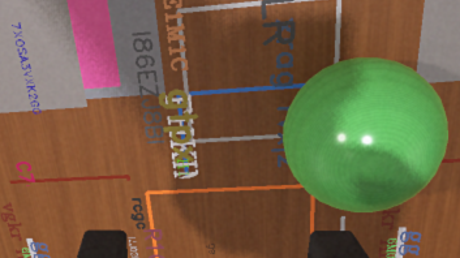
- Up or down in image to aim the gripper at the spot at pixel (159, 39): Up
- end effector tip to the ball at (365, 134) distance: 8.9 cm
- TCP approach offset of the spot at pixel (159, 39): 13.1 cm
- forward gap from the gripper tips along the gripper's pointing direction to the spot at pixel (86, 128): 13.9 cm
